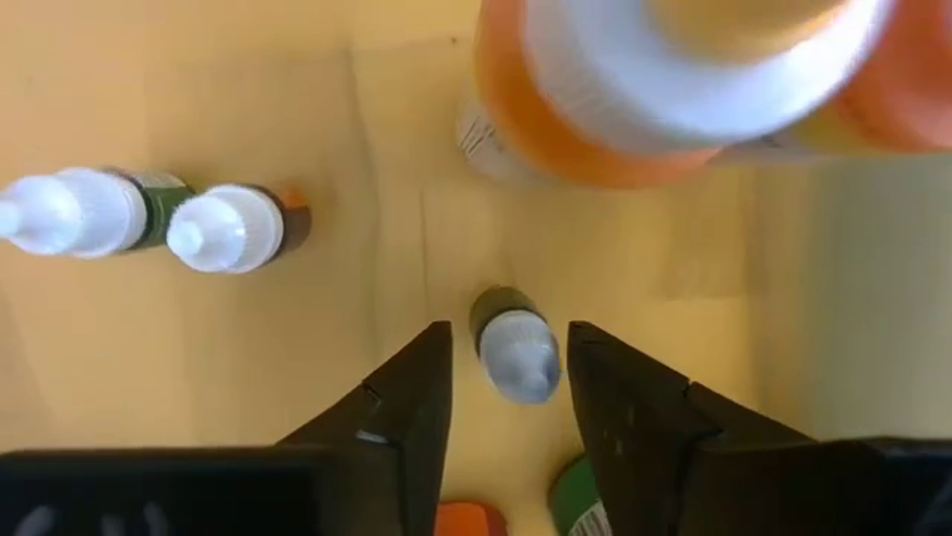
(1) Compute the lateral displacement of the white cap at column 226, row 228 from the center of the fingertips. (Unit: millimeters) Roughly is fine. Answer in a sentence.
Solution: Relative to the jaws, the side-to-side position of the white cap at column 226, row 228 is 55 mm left.
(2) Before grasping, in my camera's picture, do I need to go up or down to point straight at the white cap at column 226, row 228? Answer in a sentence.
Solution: For the fingers to point right at the white cap at column 226, row 228, the wrist-cam view says move up.
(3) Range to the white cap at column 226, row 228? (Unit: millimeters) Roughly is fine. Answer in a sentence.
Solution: In this image, the depth of the white cap at column 226, row 228 is roughly 88 mm.
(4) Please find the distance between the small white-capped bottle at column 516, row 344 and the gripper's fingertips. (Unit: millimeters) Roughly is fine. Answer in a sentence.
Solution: The Euclidean distance from the gripper fingertips to the small white-capped bottle at column 516, row 344 is 12 mm.
